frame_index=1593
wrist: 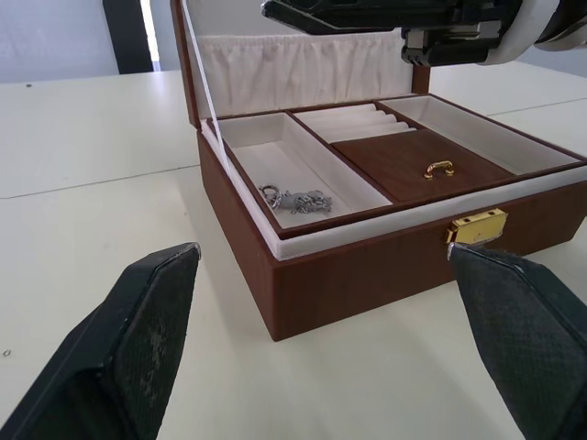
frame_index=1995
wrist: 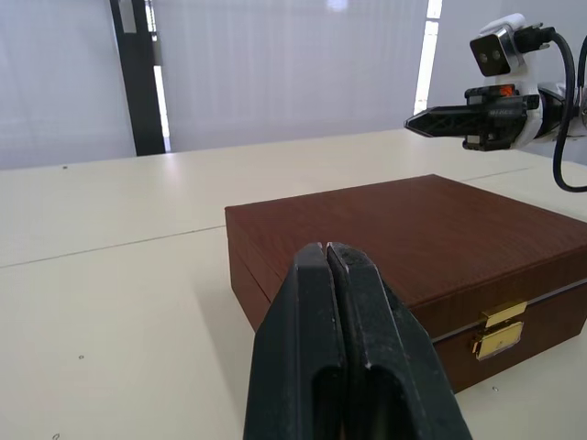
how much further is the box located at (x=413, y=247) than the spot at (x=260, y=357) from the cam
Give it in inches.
The box located at (x=413, y=247) sits 6.2 in further back.

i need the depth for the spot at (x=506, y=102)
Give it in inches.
Depth: 13.0 in.

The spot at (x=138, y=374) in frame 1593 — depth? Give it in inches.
2.5 in or so.

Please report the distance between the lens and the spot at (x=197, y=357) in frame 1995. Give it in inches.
Estimated at 9.6 in.

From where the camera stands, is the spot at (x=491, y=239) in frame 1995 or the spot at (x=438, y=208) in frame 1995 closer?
That would be the spot at (x=491, y=239) in frame 1995.

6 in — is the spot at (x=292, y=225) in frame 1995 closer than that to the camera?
no

